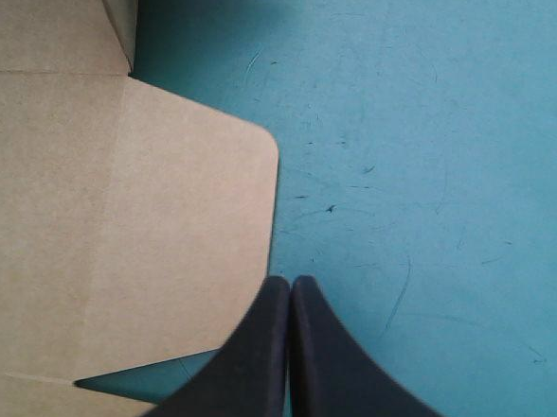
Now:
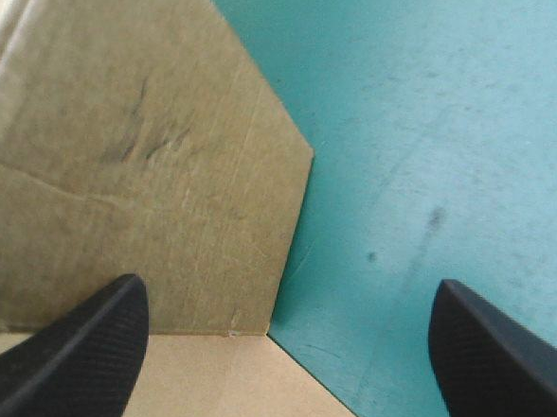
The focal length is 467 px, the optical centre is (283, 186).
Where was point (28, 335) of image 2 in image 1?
on the gripper
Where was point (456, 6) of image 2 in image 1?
out of view
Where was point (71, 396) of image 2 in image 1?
on the gripper
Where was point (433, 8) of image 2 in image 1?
out of view
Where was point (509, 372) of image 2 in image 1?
on the gripper
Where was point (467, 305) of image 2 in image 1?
on the gripper
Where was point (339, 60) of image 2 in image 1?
out of view
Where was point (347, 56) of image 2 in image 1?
out of view
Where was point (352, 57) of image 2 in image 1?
out of view
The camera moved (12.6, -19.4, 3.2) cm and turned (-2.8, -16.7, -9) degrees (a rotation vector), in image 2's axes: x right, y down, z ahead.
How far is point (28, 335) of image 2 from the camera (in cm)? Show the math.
In image 1: it moves with the camera, so can't triangulate
Depth by eye ≈ 9.8 cm
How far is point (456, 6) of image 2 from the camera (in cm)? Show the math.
In image 1: out of view, so can't triangulate
Depth by eye ≈ 25.3 cm
